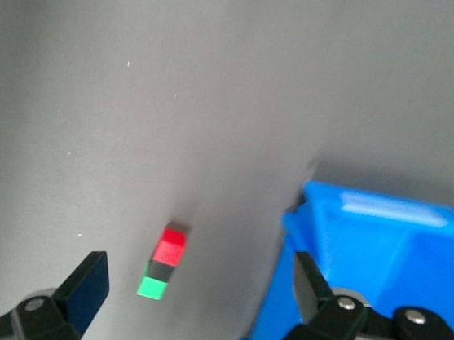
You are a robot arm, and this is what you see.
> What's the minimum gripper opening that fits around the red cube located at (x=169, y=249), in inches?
It measures about 1.4 inches.
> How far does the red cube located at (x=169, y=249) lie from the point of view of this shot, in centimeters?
Depth: 43.8 centimeters.
